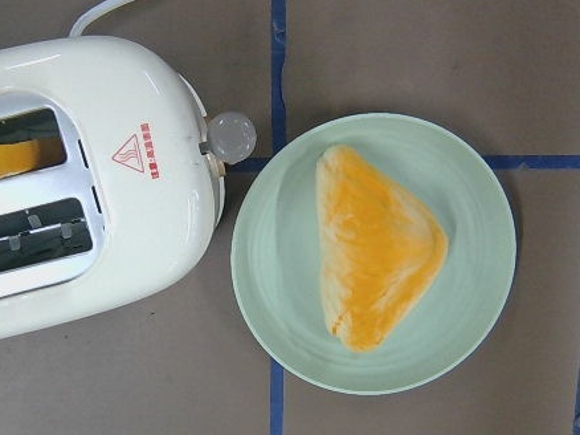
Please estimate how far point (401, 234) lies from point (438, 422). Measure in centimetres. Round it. Around 17 cm.
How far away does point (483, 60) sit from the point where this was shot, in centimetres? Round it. The depth is 44 cm.
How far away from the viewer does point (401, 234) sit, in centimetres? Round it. Close to 41 cm.
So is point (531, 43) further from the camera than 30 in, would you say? No
